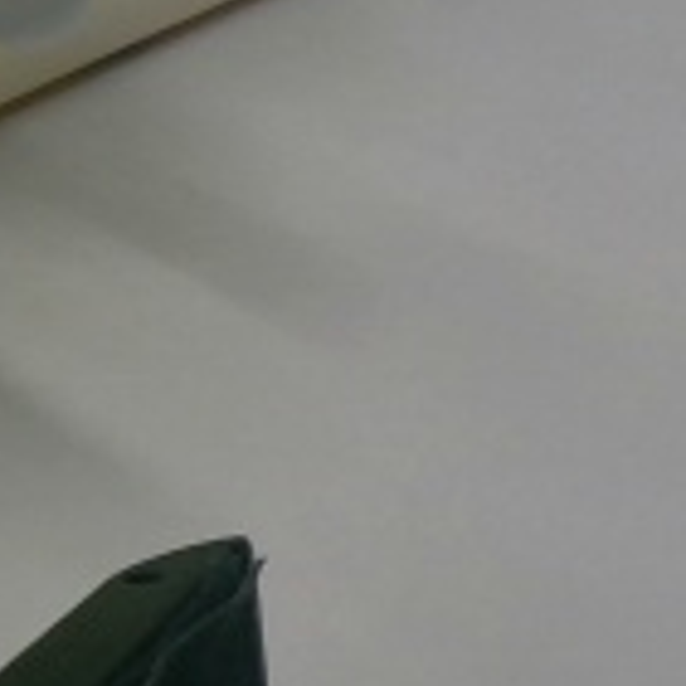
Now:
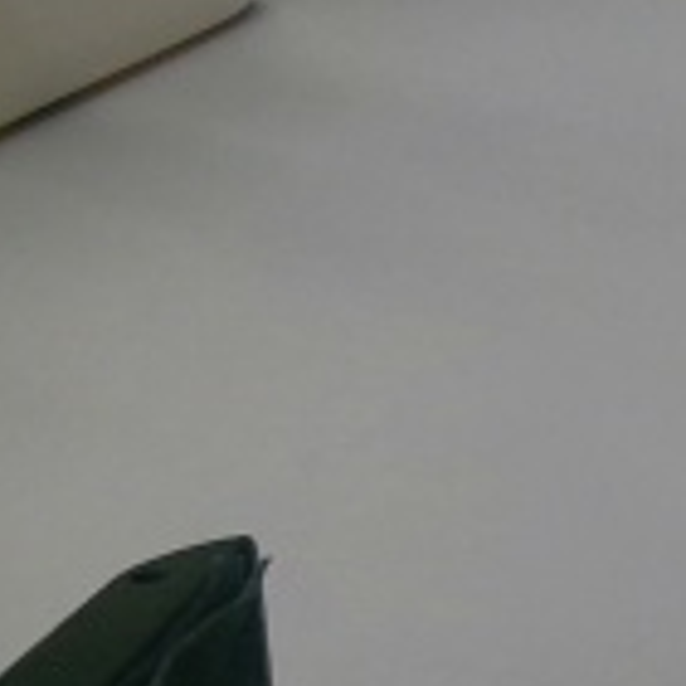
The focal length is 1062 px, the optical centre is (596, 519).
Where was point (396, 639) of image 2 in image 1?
out of view
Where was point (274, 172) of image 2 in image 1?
[356, 153]
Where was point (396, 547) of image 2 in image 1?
[494, 602]
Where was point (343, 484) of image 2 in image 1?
[438, 525]
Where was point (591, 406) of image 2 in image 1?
out of view
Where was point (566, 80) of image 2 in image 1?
[658, 73]
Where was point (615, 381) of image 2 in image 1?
out of view
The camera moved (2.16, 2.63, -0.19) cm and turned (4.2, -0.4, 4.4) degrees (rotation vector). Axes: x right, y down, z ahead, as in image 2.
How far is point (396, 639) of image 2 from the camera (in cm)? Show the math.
Same point in image 1: out of view, so can't triangulate
Estimated depth ≈ 18.4 cm
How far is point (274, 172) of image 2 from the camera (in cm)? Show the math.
Same point in image 1: (356, 153)
Lens distortion: small
Corrected for the turn = (356, 153) rotated by (-4.2, 0.4, -4.4) degrees = (345, 257)
Parallax in y = 257 - 172 = 85 px
Pixels from centre = 257 - 519 = -262 px
Depth = (focal length * move down - pixels from centre * move ahead) / parallax = (1062 * 2.63 - (-262) * (-0.19)) / 85 = (2793.06 - 49.78) / 85 = 2743.28 / 85 = 32.3 cm
